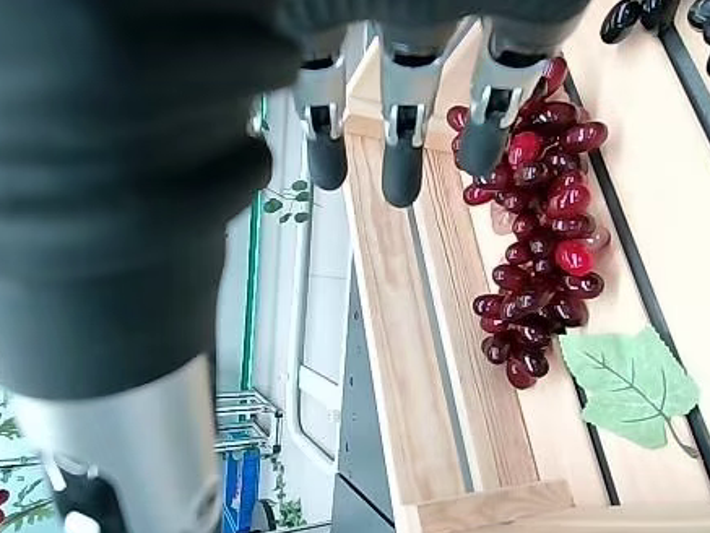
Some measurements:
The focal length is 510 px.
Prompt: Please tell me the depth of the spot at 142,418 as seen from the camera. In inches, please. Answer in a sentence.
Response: Relative to the camera, the spot at 142,418 sits at a depth of 2.4 inches.

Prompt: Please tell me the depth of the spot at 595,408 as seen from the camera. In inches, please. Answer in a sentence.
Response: In this image, the depth of the spot at 595,408 is roughly 12.0 inches.

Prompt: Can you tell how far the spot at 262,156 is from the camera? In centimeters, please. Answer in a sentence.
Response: From where the picture was taken, the spot at 262,156 is about 6.5 centimeters away.

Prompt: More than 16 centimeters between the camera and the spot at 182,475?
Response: no

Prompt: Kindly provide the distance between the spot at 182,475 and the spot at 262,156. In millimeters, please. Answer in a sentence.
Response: Going straight from the spot at 182,475 to the spot at 262,156 covers 44 millimeters.

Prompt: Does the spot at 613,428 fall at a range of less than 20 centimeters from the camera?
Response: no

